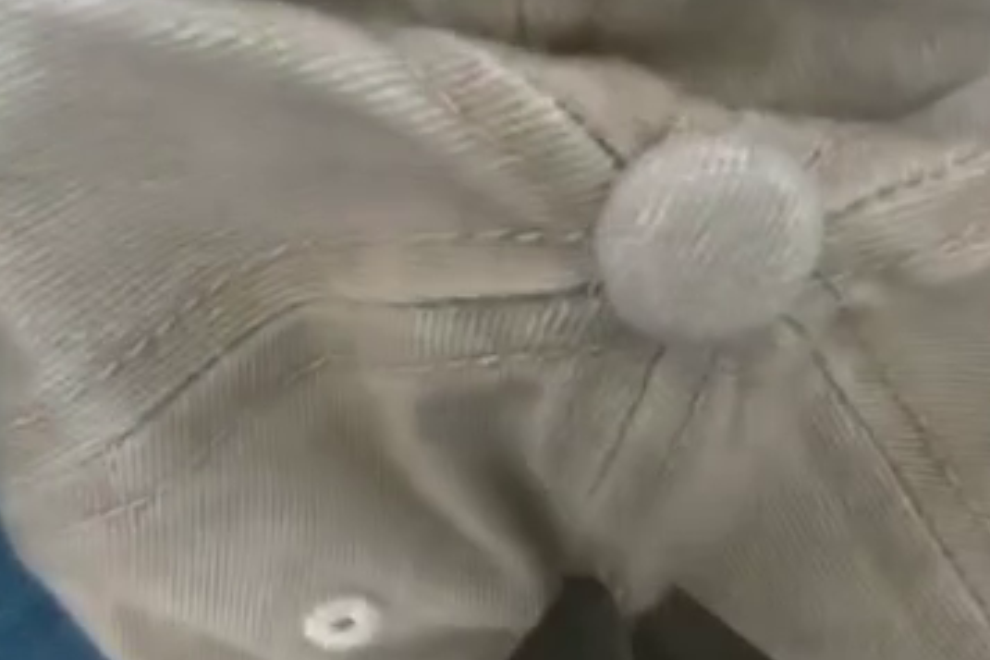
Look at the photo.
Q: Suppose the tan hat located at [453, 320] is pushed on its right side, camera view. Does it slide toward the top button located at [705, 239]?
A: no
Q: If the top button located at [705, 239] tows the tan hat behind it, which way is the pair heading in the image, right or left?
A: right
